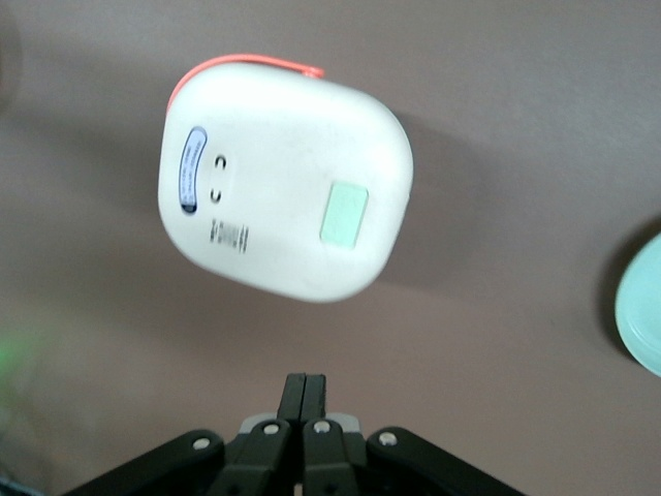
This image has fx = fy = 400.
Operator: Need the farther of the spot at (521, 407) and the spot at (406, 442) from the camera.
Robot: The spot at (521, 407) lies farther out.
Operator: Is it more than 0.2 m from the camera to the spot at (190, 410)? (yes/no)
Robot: yes
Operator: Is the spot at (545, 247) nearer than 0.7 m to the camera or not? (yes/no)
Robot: yes
